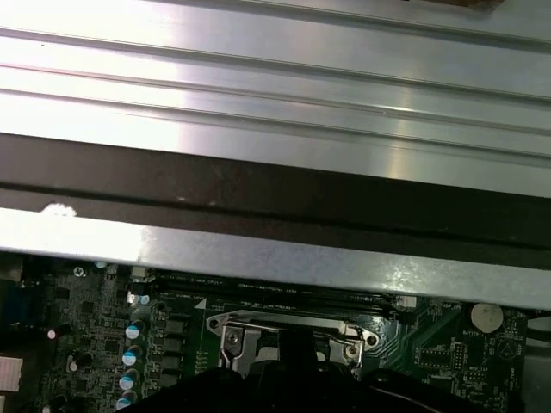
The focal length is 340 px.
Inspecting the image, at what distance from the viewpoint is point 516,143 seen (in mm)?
235

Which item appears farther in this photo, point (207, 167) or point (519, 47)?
point (519, 47)

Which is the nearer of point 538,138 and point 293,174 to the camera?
point 293,174

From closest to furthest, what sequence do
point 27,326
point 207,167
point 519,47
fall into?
point 207,167 < point 27,326 < point 519,47

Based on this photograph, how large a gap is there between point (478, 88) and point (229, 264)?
0.812 feet

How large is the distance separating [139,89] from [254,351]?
0.182 m

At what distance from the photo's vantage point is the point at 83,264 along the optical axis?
0.201 m

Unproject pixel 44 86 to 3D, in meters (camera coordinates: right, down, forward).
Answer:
(-0.149, -0.081, 0.219)

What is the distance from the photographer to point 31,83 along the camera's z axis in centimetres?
21.9

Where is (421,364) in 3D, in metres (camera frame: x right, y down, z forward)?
(0.089, 0.093, 0.206)

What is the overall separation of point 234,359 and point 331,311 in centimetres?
6.3

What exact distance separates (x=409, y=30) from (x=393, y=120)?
0.063 m

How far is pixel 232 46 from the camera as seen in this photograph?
0.226 meters

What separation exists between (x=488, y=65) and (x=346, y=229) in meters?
0.245

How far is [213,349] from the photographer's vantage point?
0.201m

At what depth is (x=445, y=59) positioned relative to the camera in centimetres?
23.1

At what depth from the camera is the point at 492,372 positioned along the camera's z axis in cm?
20.7

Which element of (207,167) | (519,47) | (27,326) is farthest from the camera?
(519,47)

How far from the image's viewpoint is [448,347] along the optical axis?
0.206 m

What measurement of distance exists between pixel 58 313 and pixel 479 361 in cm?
25.6

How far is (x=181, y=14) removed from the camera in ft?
0.737

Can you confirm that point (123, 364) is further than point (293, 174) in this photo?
Yes

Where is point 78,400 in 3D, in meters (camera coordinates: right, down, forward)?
(-0.115, 0.111, 0.198)
